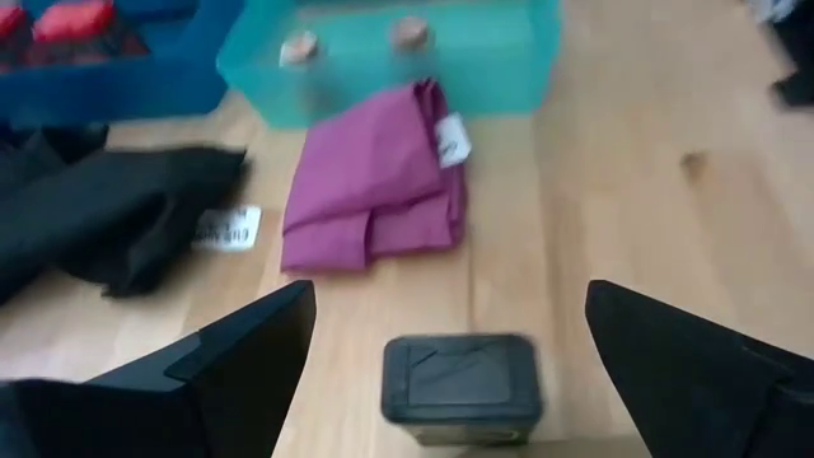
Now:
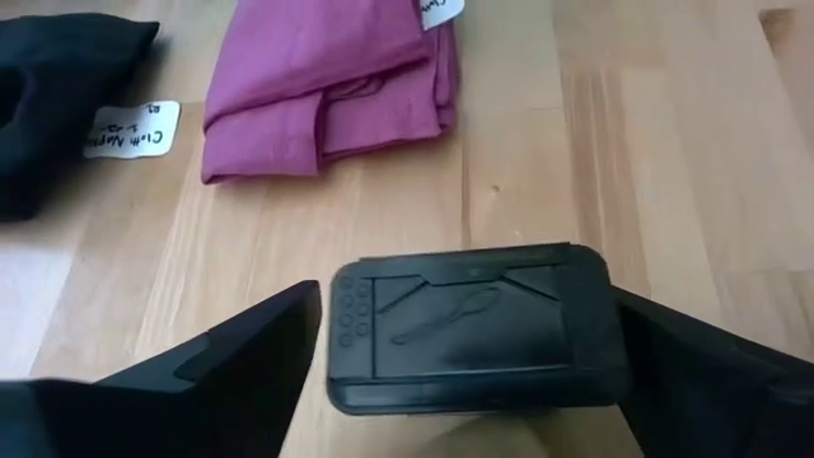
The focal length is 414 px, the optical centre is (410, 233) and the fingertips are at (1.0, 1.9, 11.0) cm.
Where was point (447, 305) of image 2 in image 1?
[448, 365]
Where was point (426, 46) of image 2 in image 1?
[442, 182]
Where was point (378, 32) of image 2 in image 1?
[410, 172]
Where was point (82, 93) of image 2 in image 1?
[198, 205]
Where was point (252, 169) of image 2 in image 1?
[318, 264]
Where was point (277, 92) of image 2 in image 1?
[339, 211]
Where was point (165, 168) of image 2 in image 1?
[250, 257]
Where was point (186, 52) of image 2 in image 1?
[265, 170]
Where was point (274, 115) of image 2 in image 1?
[335, 226]
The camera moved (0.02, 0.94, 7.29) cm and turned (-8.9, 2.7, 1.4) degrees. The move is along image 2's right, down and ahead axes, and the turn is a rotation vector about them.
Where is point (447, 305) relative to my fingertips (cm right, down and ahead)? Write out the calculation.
Match in image 1: (448, 365)
Lens distortion: small
With the camera's turn undone = (448, 365) rotated by (8.9, -2.7, -1.4) degrees = (430, 296)
Parallax in x = 430 - 447 = -17 px
Pixels from centre = 430 - 410 = 20 px
Depth = (focal length × move right - pixels from centre × move ahead) / parallax = (414 × 0.02 - 20 × 7.29) / (-17) = (8.28 - 145.8) / (-17) = -137.52 / (-17) = 8.1 cm
Right of the camera = (x - centre x) × depth / focal length = (447 - 410) × 8.1 / 414 = 0.7 cm
Down from the camera = (y - centre y) × depth / focal length = (305 - 233) × 8.1 / 414 = 1.4 cm
From the fingertips = (right, down, depth) - fingertips = (0.7, 1.4, 8.1) - (1.0, 1.9, 11.0) = (-0.3, -0.5, -2.9) cm
Between the fingers? maybe
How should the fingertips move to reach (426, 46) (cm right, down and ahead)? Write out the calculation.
Match in image 1: (442, 182)
Lens distortion: small
With the camera's turn undone = (442, 182) rotated by (8.9, -2.7, -1.4) degrees = (421, 115)
Parallax in y = 115 - 46 = 69 px
Pixels from centre = 115 - 233 = -118 px
Depth = (focal length × move down - pixels from centre × move ahead) / parallax = (414 × 0.94 - (-118) × 7.29) / 69 = (389.16 - (-860.22)) / 69 = 1249.38 / 69 = 18.1 cm
Right of the camera = (x - centre x) × depth / focal length = (426 - 410) × 18.1 / 414 = 0.7 cm
Down from the camera = (y - centre y) × depth / focal length = (46 - 233) × 18.1 / 414 = -8.2 cm
From the fingertips = (right, down, depth) - fingertips = (0.7, -8.2, 18.1) - (1.0, 1.9, 11.0) = (-0.3, -10.1, 7.1) cm
Between the fingers? no
